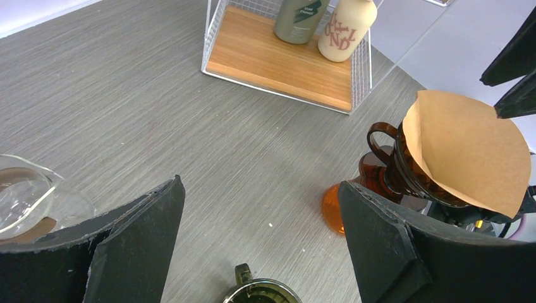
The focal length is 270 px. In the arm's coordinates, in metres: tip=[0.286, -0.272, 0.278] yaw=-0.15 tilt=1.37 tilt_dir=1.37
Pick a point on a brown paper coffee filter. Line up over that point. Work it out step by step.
Brown paper coffee filter: at (468, 148)
Going straight down, the gripper lands at: (217, 254)
Error right in the picture ≈ 0.214 m
Error up in the picture ≈ 0.073 m
Picture right, in the arm's axes = (cos(yaw), sin(yaw)) = (cos(-0.15), sin(-0.15)) = (0.989, -0.149)
Picture up, in the arm's axes = (-sin(yaw), cos(yaw)) = (0.149, 0.989)
Move = error right × picture right + error up × picture up = 0.214 × (0.989, -0.149) + 0.073 × (0.149, 0.989) = (0.223, 0.040) m
Target = tip + move = (0.286, -0.272) + (0.223, 0.040) = (0.509, -0.232) m
Distance to move = √(0.223² + 0.040²) = 0.227 m
Lined up already (within 0.02 m)? 0.227 ≥ 0.02, so no
